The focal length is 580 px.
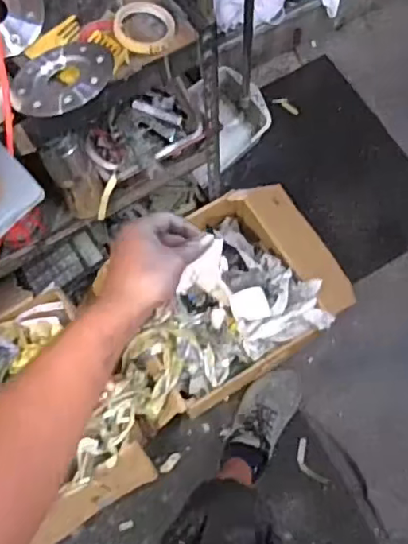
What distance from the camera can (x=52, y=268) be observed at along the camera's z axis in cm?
139.2

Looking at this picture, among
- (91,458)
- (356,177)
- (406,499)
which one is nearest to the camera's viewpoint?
(91,458)

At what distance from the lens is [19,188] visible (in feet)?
2.380

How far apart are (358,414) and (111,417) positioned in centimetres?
58.5

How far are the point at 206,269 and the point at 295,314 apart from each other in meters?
0.206

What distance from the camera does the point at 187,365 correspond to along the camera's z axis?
3.898 feet

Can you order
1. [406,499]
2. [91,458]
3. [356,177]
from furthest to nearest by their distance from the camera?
[356,177] → [406,499] → [91,458]

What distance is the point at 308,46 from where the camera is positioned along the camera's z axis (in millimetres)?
1629

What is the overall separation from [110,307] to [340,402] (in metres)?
0.997

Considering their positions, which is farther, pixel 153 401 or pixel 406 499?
pixel 406 499

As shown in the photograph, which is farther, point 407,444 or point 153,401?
point 407,444

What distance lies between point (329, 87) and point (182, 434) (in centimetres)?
98.3

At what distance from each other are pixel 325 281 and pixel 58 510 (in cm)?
76.4

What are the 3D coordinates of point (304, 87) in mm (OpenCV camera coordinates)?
(274, -508, 1553)

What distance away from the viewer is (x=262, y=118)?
4.884 ft

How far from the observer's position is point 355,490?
131.5 cm

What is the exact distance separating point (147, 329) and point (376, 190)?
2.390 feet

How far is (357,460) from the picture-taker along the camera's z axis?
52.64 inches

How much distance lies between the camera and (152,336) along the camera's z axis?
117.0 cm

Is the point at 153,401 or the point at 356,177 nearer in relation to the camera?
the point at 153,401

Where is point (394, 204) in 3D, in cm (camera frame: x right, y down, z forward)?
(48.9, -17.9, 149.9)

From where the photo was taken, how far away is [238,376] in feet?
4.054

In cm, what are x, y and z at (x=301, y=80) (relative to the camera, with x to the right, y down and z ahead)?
(26.6, -53.0, 155.7)
